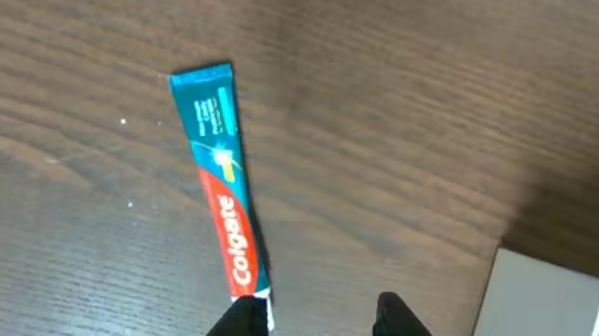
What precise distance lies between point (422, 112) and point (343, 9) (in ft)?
0.26

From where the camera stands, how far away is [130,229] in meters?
0.28

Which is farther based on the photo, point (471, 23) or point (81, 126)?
point (471, 23)

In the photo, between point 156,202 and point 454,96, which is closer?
point 156,202

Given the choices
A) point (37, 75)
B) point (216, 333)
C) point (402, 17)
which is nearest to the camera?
point (216, 333)

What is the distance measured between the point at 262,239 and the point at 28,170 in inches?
5.21

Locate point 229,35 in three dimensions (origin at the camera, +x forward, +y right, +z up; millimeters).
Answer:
(282, -40, 76)

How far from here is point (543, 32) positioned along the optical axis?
1.019 feet

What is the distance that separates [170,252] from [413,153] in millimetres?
153

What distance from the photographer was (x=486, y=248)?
1.012ft

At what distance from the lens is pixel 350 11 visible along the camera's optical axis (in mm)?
292

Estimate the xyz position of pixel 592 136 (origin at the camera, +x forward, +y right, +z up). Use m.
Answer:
(0.317, 0.191, 0.020)

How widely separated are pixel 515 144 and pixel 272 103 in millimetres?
155

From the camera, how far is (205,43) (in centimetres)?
28.1

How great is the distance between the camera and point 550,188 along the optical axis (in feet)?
1.03

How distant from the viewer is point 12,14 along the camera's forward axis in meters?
0.27

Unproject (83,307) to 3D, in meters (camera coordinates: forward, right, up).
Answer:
(0.275, -0.117, -0.076)

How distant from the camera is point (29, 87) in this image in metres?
0.27

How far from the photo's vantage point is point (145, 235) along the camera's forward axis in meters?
0.28

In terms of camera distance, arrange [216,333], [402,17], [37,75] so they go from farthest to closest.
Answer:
[402,17]
[37,75]
[216,333]

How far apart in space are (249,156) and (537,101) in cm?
18.5

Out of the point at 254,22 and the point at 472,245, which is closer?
the point at 254,22

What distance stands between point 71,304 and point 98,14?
6.29 inches
